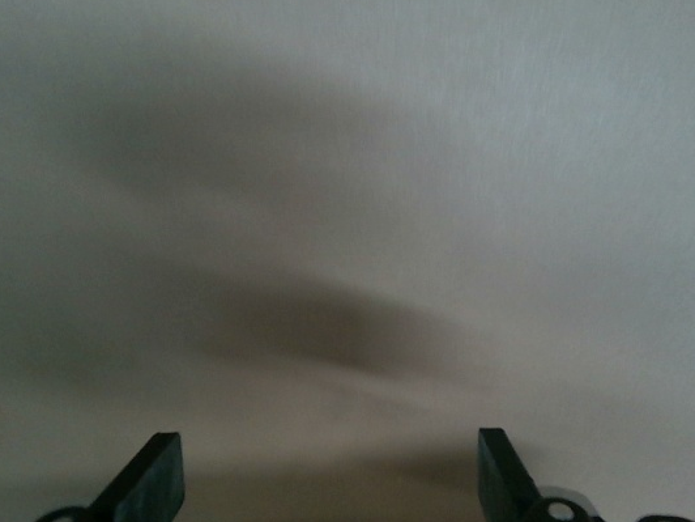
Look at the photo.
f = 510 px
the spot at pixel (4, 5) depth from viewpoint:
0.171 m
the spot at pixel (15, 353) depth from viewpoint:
0.214 m
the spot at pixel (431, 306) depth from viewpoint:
0.206 m
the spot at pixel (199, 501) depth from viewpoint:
0.239 m
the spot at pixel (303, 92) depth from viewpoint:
0.180 m
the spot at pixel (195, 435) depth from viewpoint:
0.227 m
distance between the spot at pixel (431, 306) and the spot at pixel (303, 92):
0.097 m
